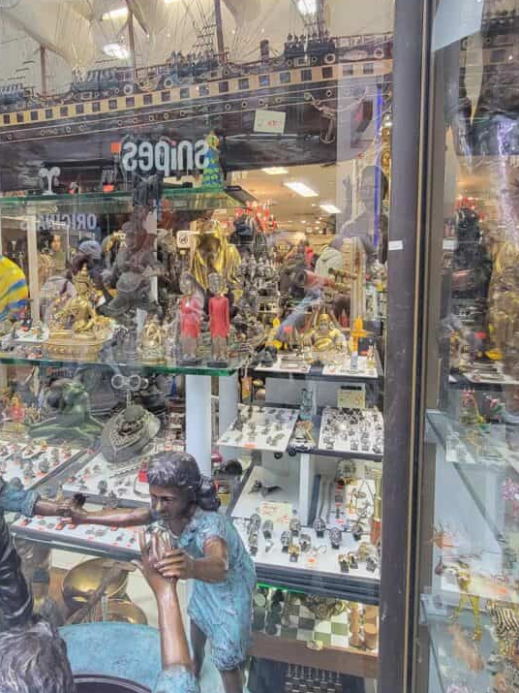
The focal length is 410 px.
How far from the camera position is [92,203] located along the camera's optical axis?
4.09 ft

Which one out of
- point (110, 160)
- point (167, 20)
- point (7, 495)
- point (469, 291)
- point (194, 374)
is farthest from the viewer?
point (167, 20)

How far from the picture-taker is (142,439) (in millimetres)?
1248

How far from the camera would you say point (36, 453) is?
1262 mm

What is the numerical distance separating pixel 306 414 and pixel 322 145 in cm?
83

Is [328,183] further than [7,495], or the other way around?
[328,183]

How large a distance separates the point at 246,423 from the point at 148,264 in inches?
22.8

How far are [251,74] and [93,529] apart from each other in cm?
138

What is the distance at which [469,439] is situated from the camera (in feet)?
2.71

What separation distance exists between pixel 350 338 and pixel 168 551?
1.05 m

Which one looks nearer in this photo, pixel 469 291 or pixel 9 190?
pixel 469 291

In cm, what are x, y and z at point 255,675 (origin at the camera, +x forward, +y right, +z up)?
(100, -2, -71)

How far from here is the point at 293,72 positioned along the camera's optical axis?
117 centimetres

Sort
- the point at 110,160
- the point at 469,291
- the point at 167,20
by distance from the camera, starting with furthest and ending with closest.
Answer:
1. the point at 167,20
2. the point at 110,160
3. the point at 469,291

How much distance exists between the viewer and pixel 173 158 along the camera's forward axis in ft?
3.85

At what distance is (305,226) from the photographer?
147 cm

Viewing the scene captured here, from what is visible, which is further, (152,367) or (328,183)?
(328,183)

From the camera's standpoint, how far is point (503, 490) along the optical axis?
785mm

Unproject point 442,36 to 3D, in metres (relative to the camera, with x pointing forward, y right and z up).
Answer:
(0.49, 0.23, 0.39)

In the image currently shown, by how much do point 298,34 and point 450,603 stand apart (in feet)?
5.16

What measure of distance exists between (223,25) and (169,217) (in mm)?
954

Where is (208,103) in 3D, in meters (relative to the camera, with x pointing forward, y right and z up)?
(1.20, -0.16, 0.77)

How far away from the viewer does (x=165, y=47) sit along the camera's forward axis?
1.60m
